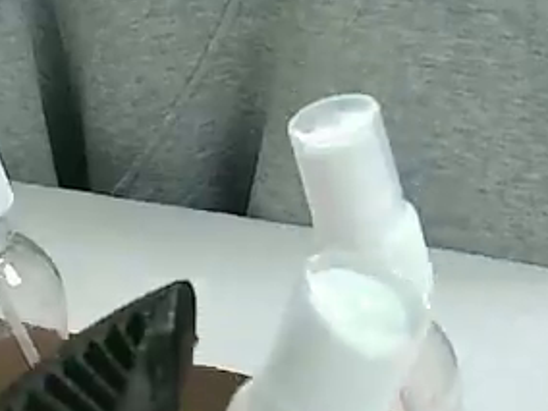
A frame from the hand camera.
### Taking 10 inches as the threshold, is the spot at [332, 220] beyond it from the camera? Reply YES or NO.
NO

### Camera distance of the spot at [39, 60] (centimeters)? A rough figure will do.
47 centimeters

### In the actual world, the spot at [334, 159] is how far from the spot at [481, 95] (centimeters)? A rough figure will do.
25 centimeters

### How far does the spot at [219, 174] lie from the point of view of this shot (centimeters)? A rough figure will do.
47 centimeters

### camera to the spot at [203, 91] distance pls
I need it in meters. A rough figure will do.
0.44 meters

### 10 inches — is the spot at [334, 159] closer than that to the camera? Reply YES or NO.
YES

